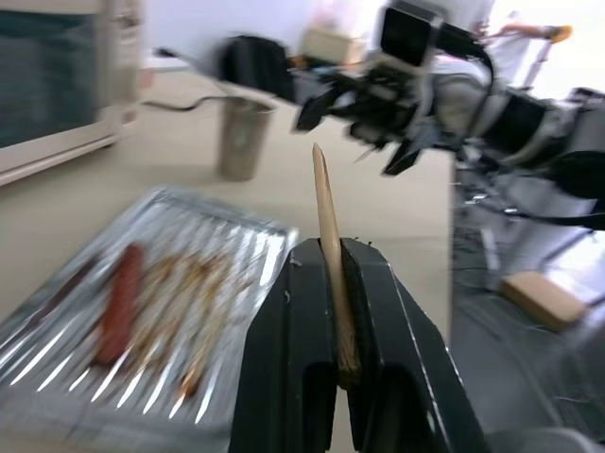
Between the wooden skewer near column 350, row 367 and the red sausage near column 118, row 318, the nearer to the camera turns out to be the wooden skewer.
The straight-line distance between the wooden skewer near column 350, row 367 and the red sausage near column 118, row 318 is 18 cm.
